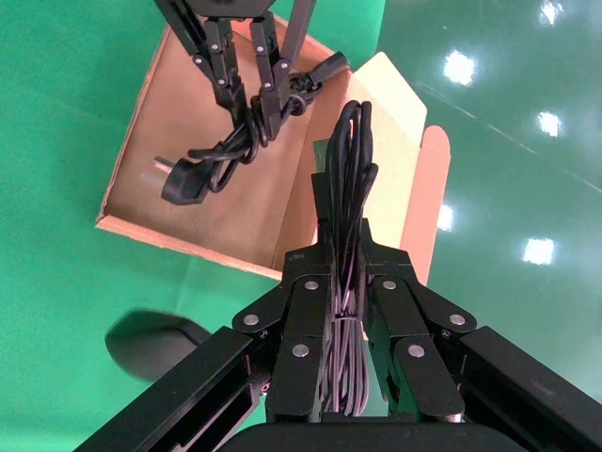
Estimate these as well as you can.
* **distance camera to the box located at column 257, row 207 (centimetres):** 42.1
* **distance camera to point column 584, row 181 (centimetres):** 81.4
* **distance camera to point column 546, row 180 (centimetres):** 73.7
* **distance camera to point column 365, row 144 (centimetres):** 14.4
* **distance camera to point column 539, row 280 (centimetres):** 70.3
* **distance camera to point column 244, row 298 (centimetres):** 41.9
